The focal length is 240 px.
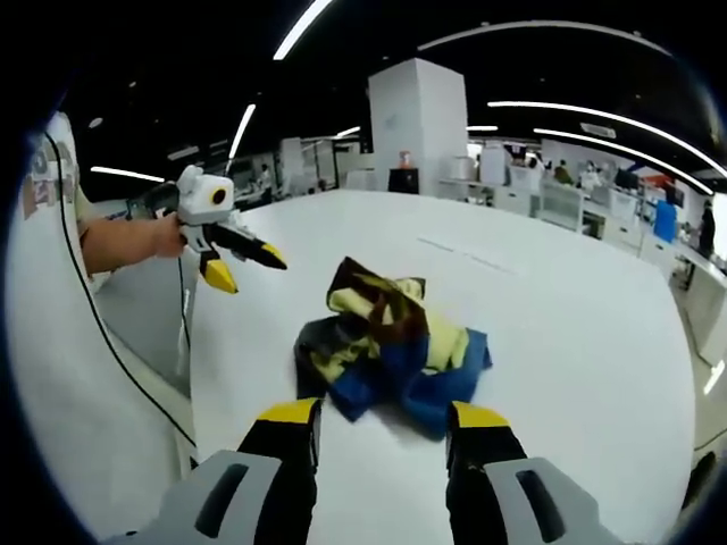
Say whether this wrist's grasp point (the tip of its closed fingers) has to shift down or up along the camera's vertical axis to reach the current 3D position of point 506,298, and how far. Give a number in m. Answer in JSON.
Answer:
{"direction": "up", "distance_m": 0.044}

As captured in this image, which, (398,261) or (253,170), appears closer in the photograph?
(398,261)

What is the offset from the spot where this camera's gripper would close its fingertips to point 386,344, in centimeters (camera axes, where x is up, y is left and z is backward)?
(0.9, 0.2, -7.6)

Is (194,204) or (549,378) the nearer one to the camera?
(549,378)

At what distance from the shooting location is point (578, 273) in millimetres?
411

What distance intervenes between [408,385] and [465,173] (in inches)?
109.10

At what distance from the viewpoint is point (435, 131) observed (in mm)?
2530

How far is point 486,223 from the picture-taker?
0.757 m

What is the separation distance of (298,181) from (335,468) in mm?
6285

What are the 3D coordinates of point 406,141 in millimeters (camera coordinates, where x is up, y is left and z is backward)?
(1954, -394, -2687)

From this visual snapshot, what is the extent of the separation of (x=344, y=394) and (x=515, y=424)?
0.548 ft

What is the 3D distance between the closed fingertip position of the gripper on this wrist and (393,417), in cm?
9.8

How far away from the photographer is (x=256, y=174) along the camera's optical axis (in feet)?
15.924

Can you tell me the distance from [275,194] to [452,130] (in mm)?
4311

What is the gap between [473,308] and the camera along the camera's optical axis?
1.125ft

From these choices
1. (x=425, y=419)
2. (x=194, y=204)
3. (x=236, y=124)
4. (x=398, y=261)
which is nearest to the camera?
(x=425, y=419)

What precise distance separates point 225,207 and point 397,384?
31.7 centimetres

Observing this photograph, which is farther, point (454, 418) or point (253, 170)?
point (253, 170)

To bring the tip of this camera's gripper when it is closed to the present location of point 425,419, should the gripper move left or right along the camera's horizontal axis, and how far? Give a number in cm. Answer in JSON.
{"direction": "right", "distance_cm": 3.0}

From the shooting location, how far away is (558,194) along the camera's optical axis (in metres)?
1.537

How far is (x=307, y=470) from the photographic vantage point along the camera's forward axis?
63 mm

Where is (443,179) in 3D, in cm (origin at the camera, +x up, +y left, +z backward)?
(135.8, -82.7, -263.9)

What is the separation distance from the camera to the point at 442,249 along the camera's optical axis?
558mm

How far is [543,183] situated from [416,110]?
1.787 m

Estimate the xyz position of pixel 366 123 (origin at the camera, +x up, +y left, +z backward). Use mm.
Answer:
(2746, 156, -3241)

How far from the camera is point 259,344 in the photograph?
30.2 cm

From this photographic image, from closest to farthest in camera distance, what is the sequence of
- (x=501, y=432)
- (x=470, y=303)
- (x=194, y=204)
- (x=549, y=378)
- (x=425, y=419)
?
(x=501, y=432)
(x=425, y=419)
(x=549, y=378)
(x=194, y=204)
(x=470, y=303)
